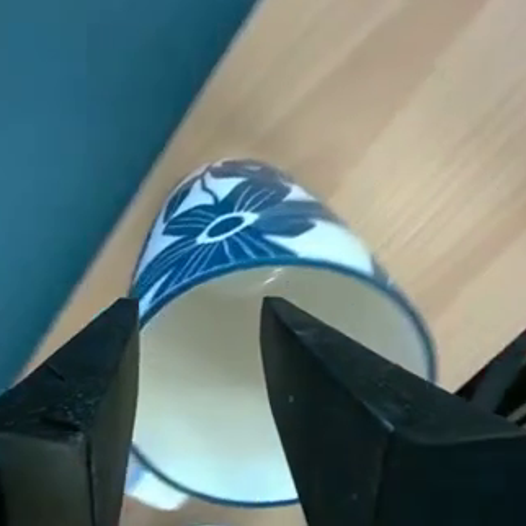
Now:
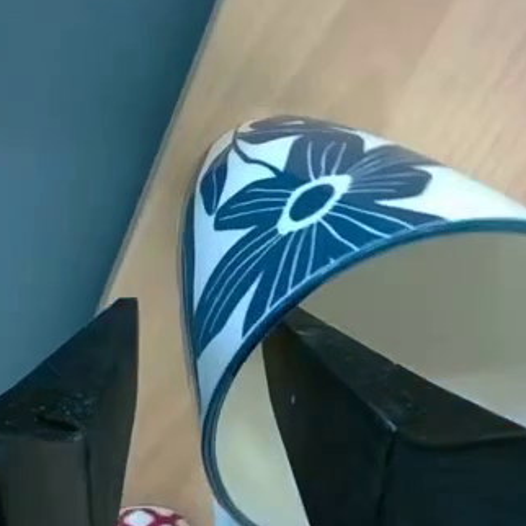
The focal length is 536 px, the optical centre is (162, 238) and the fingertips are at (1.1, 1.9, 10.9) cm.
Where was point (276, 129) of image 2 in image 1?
[236, 170]
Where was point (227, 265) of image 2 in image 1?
[153, 259]
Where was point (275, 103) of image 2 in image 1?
[249, 149]
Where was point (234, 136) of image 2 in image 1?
[206, 168]
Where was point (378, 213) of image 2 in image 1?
[259, 242]
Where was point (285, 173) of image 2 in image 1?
[220, 203]
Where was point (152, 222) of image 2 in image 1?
[129, 230]
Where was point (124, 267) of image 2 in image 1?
[100, 262]
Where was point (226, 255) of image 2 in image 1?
[161, 252]
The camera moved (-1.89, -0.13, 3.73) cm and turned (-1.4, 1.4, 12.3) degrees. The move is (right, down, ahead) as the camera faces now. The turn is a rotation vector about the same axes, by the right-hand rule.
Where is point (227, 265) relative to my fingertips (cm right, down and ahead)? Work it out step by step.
Match in image 1: (153, 259)
Lens distortion: small
Corrected for the turn = (153, 259) rotated by (1.4, -1.4, -12.3) degrees = (143, 249)
Parallax in x = 143 - 227 = -84 px
Pixels from centre = 143 - 162 = -19 px
Depth = (focal length * move right - pixels from centre * move ahead) / parallax = (536 * (-1.89) - (-19) * 3.73) / (-84) = (-1013.04 - (-70.87)) / (-84) = -942.17 / (-84) = 11.2 cm
Right of the camera = (x - centre x) * depth / focal length = (227 - 162) * 11.2 / 536 = 1.4 cm
Down from the camera = (y - centre y) * depth / focal length = (265 - 238) * 11.2 / 536 = 0.6 cm
From the fingertips = (right, down, depth) - fingertips = (1.4, 0.6, 11.2) - (1.1, 1.9, 10.9) = (0.3, -1.3, 0.3) cm
Between the fingers? maybe
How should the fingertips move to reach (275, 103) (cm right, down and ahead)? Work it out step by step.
Match in image 1: (249, 149)
Lens distortion: small
Corrected for the turn = (249, 149) rotated by (1.4, -1.4, -12.3) degrees = (214, 121)
Parallax in x = 214 - 275 = -61 px
Pixels from centre = 214 - 162 = 52 px
Depth = (focal length * move right - pixels from centre * move ahead) / parallax = (536 * (-1.89) - 52 * 3.73) / (-61) = (-1013.04 - 193.96) / (-61) = -1207 / (-61) = 19.8 cm
Right of the camera = (x - centre x) * depth / focal length = (275 - 162) * 19.8 / 536 = 4.2 cm
Down from the camera = (y - centre y) * depth / focal length = (103 - 238) * 19.8 / 536 = -5.0 cm
From the fingertips = (right, down, depth) - fingertips = (4.2, -5.0, 19.8) - (1.1, 1.9, 10.9) = (3.1, -6.9, 8.9) cm
Between the fingers? no
